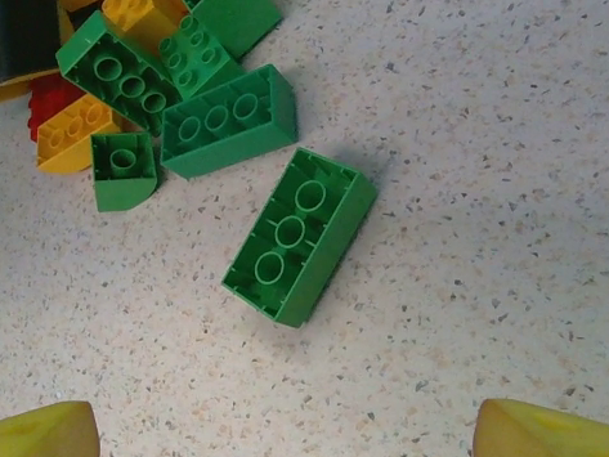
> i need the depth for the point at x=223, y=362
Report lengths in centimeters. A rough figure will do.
22 centimetres
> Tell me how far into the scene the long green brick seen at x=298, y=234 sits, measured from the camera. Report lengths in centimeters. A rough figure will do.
20 centimetres
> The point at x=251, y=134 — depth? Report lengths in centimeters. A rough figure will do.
22 centimetres
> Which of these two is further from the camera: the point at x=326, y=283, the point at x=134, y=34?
the point at x=134, y=34
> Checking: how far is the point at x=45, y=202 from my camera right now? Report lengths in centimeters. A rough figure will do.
32 centimetres
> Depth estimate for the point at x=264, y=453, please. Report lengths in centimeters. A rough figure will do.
19 centimetres
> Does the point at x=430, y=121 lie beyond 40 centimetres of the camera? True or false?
false
